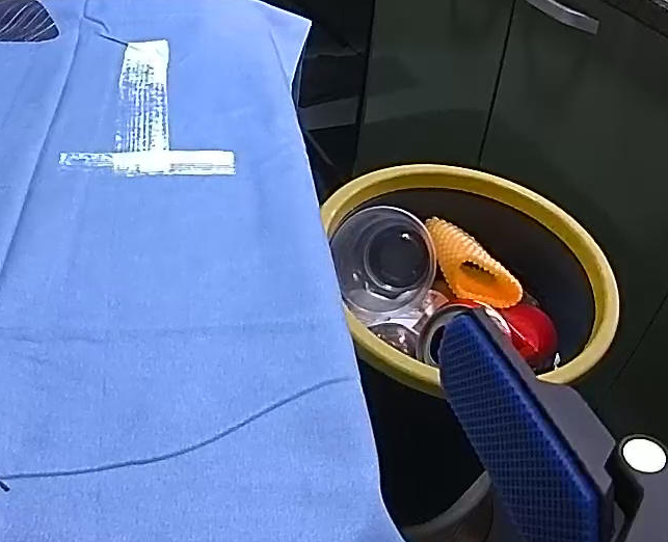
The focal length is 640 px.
How far does the spot at (185, 536) lie from the point of view of this shot?
=> roughly 9.4 inches
Out of the spot at (639, 379) and the spot at (157, 51), which is closer in?
=> the spot at (157, 51)
Tell me if the spot at (239, 509) is farther away than the spot at (204, 391). Write 1 for yes and 0 for no.
=> 0
